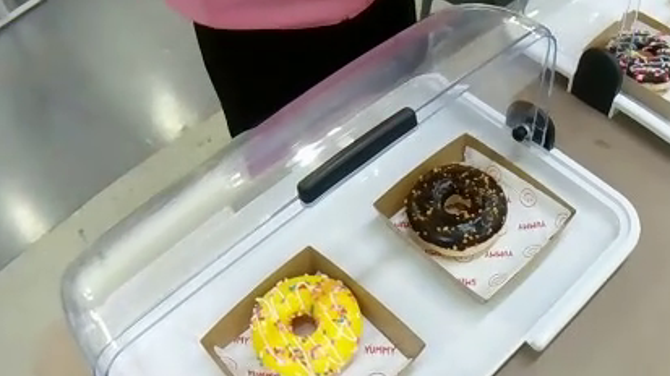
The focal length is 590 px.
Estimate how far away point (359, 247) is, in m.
0.550
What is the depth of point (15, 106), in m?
2.093
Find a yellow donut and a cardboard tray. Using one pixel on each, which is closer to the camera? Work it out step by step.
Yellow donut: pixel (302, 358), depth ≈ 45.9 cm
Cardboard tray: pixel (388, 205), depth ≈ 54.7 cm
Depths: 45.9 < 54.7
Closer to the camera: yellow donut
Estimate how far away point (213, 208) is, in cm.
35.9
